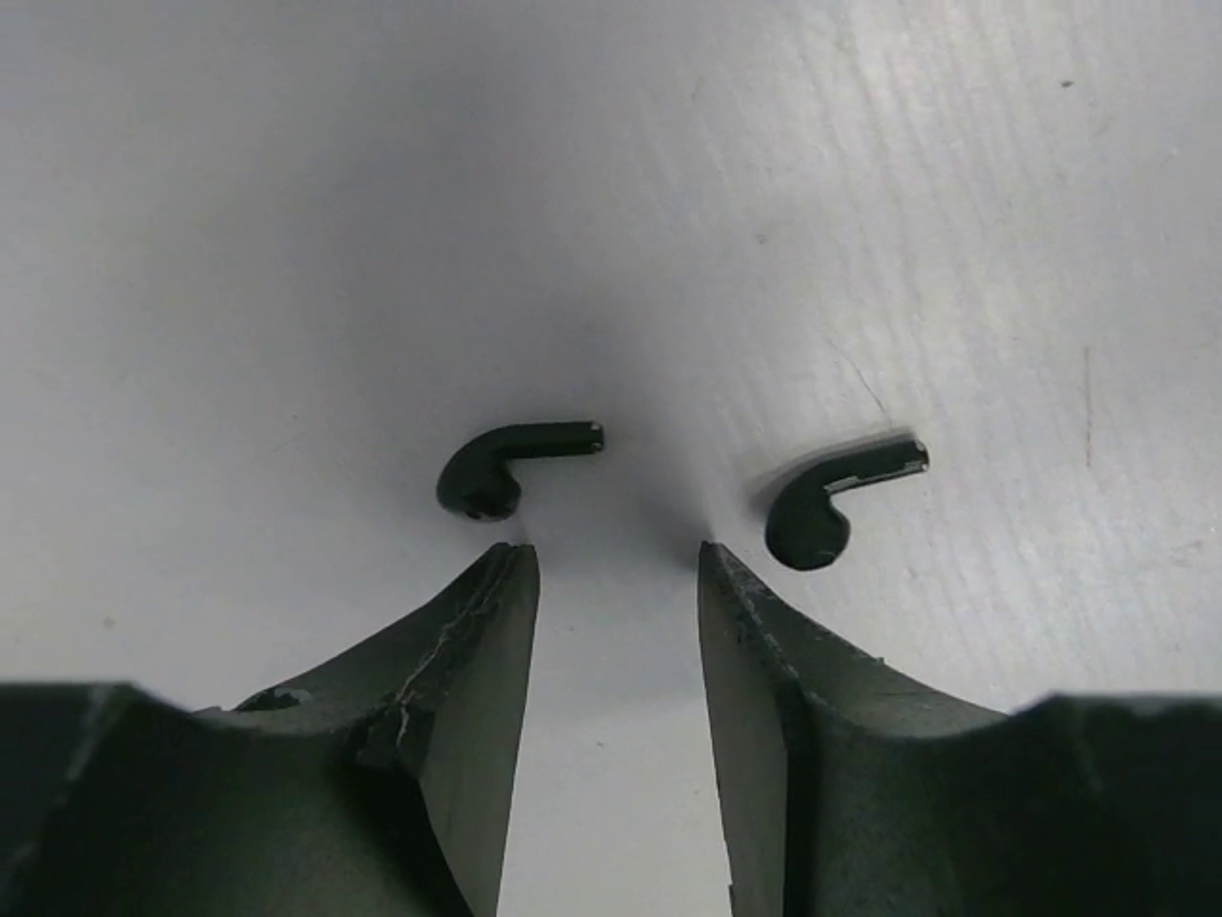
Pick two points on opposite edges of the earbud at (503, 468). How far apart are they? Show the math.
Real size ≈ 2.8 cm
Endpoints: (447, 509), (567, 422)
Size in pixels = √((567 − 447)² + (509 − 422)²) = 148 px
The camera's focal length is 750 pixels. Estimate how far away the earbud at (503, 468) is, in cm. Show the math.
Depth = focal length × real size ÷ size in pixels = 750 × 2.8 ÷ 148 = 14.2 cm
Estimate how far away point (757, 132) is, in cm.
11.2
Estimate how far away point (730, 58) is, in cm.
10.7
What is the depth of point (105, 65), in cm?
11.3
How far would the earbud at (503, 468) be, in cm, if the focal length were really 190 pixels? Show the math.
Depth = focal length × real size ÷ size in pixels = 190 × 2.8 ÷ 148 = 3.6 cm
